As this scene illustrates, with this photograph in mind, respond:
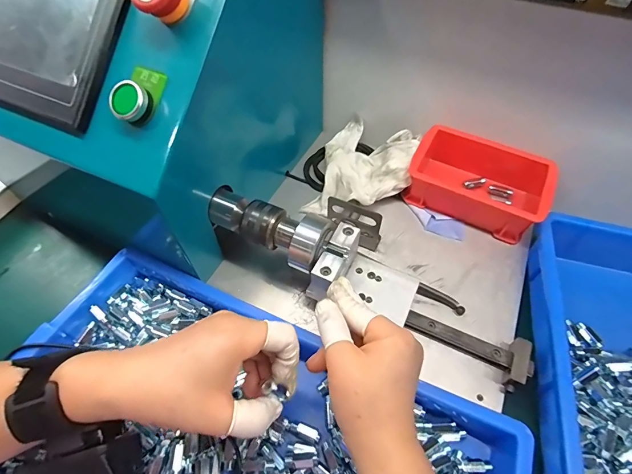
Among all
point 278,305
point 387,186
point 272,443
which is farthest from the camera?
point 387,186

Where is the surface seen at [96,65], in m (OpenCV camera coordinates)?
(-0.175, -0.136, 0.280)

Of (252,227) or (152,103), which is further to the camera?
(252,227)

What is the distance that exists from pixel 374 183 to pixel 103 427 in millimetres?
349

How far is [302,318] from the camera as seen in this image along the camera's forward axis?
355mm

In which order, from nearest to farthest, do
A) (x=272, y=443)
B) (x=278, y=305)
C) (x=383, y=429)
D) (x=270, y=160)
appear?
(x=383, y=429) < (x=272, y=443) < (x=278, y=305) < (x=270, y=160)

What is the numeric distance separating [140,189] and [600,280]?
49.1 centimetres

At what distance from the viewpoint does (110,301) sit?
1.217 ft

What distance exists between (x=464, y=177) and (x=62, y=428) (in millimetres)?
459

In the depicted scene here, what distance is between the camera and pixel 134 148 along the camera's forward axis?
0.885 feet

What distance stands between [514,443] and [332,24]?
464 mm

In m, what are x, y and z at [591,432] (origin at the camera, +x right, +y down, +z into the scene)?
(0.233, 0.165, 0.298)

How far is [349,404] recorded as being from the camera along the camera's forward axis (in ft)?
0.73

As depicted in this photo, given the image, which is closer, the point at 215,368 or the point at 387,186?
the point at 215,368

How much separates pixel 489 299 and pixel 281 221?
23.1 centimetres

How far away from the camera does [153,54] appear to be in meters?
0.27

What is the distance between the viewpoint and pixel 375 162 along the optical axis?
44.3 cm

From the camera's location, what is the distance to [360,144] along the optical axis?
0.49 meters

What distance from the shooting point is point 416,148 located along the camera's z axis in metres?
0.42

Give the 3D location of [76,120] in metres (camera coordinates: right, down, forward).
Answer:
(-0.194, -0.094, 0.284)

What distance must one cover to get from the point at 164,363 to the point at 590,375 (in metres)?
0.35

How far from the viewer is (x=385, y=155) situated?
0.44 m

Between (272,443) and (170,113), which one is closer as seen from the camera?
(170,113)
